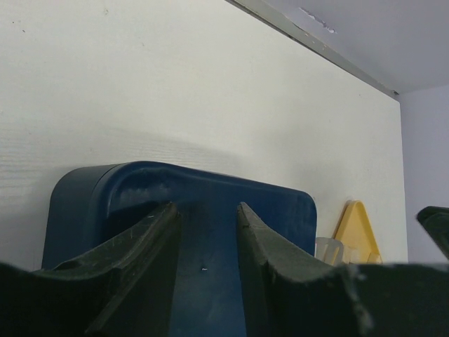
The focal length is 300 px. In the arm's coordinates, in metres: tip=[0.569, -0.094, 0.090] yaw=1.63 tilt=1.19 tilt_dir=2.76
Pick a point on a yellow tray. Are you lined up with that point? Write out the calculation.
Yellow tray: at (355, 235)
Spot straight below the gripper: (190, 206)
Offset right in the picture ≈ 0.419 m
Offset up in the picture ≈ -0.047 m
Picture right, in the arm's axes = (cos(yaw), sin(yaw)) = (cos(1.63), sin(1.63)) = (-0.059, 0.998)
Picture up, in the arm's axes = (-sin(yaw), cos(yaw)) = (-0.998, -0.059)
Move = offset right × picture right + offset up × picture up = 0.419 × (-0.059, 0.998) + (-0.047) × (-0.998, -0.059) = (0.022, 0.421) m
New position = tip + move = (0.569, -0.094) + (0.022, 0.421) = (0.591, 0.327) m
Distance to move = √(0.022² + 0.421²) = 0.422 m
Lined up (within 0.02 m)? 0.422 ≥ 0.02, so no
